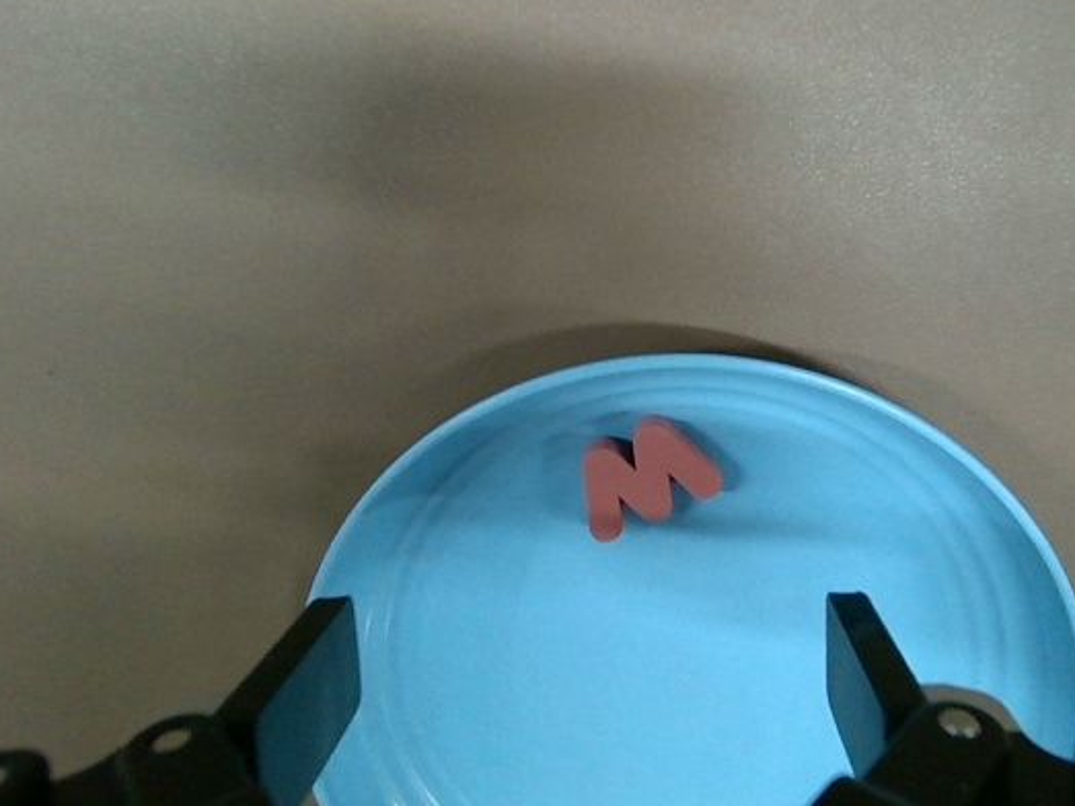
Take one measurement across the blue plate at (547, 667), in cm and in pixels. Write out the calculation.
True size ~ 17.6 cm
Edge pixels: (317, 580), (1065, 580)
Apparent size = 1065 - 317 = 748 px
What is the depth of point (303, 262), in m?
0.200
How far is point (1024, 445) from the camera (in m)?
0.203
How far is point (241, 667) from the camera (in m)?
0.227
